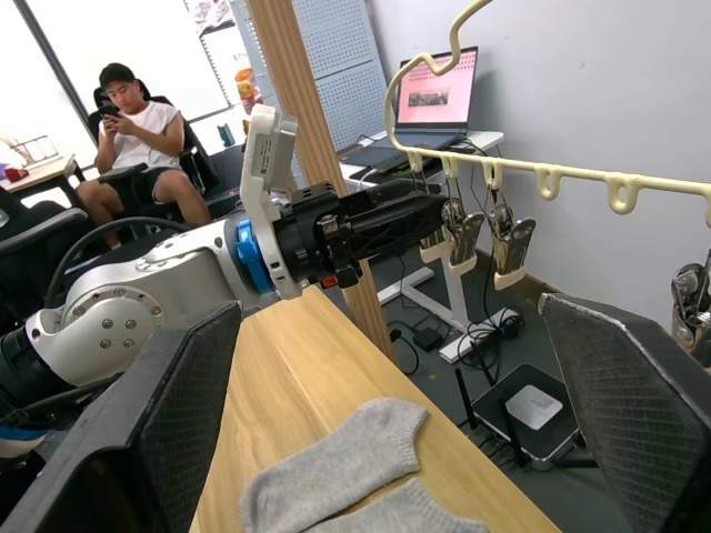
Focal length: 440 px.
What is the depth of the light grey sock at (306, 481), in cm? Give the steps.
Actual size ~ 18.3 cm
Endpoints: (241, 516), (423, 419)
Size in pixels = sqrt((423 - 241)**2 + (516 - 419)**2) = 206 px
Distance = focal length * actual size / size in pixels = 440 * 18.3 / 206 = 39.1 cm
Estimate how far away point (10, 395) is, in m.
0.238
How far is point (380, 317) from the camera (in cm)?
64.3
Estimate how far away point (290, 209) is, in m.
0.269
